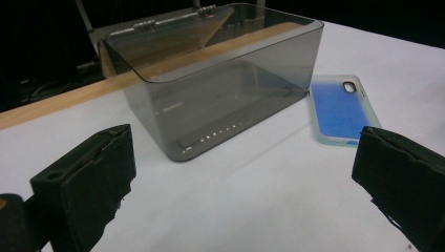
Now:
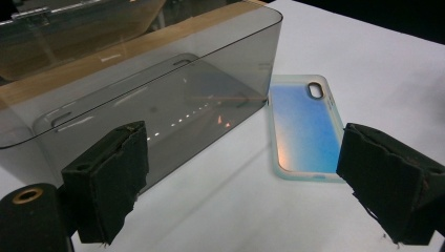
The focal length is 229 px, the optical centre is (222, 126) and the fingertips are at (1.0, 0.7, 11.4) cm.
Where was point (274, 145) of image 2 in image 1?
[315, 121]
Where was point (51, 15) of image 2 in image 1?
[156, 26]
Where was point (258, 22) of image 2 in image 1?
[301, 31]
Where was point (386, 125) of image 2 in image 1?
[413, 113]
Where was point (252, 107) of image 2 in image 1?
[296, 97]
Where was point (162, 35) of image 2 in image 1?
[218, 48]
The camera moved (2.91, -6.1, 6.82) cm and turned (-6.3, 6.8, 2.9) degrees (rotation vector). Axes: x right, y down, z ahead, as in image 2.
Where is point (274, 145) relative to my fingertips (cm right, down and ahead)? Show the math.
Match in image 1: (315, 121)
Lens distortion: small
Without the rotation = (315, 121) rotated by (6.3, -6.8, -2.9) degrees = (284, 92)
Shift in y = 92 − 145 = -53 px
Pixels from centre = 92 − 126 = -34 px
Depth = (focal length × move down − pixels from centre × move ahead) / shift = (229 × (-6.1) − (-34) × 6.82) / (-53) = (-1396.9 − (-231.88)) / (-53) = -1165.02 / (-53) = 22.0 cm
Right of the camera = (x − centre x) × depth / focal length = (274 − 222) × 22.0 / 229 = 5.0 cm
Down from the camera = (y − centre y) × depth / focal length = (145 − 126) × 22.0 / 229 = 1.8 cm
Offset = (right, down, depth) − fingertips = (5.0, 1.8, 22.0) − (1.0, 0.7, 11.4) = (4.0, 1.1, 10.6) cm
Would the fingertips close on that exact spot? no
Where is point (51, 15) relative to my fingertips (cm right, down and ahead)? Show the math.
Match in image 1: (156, 26)
Lens distortion: small
Without the rotation = (156, 26) rotated by (6.3, -6.8, -2.9) degrees = (114, -7)
Shift in x = 114 − 51 = 63 px
Pixels from centre = 114 − 222 = -108 px
Depth = (focal length × move right − pixels from centre × move ahead) / shift = (229 × 2.91 − (-108) × 6.82) / 63 = (666.39 − (-736.56)) / 63 = 1402.95 / 63 = 22.3 cm
Right of the camera ≈ -16.9 cm
Down from the camera ≈ -10.9 cm
Offset = (right, down, depth) − fingertips = (-16.9, -10.9, 22.3) − (1.0, 0.7, 11.4) = (-17.9, -11.6, 10.9) cm
Would the fingertips close on that exact spot? no
